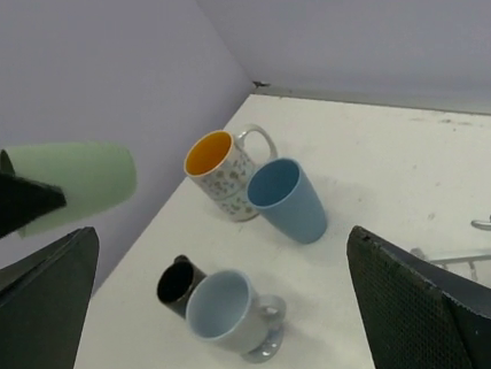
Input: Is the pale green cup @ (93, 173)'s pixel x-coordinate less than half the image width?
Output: Yes
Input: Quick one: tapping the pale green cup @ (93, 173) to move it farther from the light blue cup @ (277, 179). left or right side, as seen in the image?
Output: Right
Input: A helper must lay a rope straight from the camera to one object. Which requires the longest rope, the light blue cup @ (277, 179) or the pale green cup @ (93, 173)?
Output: The light blue cup
